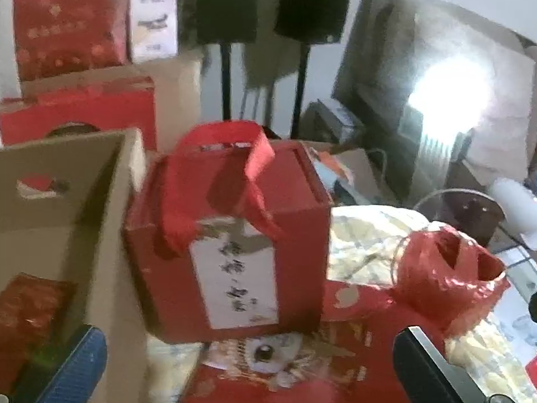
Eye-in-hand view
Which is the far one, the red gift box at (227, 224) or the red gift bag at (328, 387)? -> That would be the red gift bag.
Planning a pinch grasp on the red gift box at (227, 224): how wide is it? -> About 0.121 meters.
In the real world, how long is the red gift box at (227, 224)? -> It comes to about 0.171 meters.
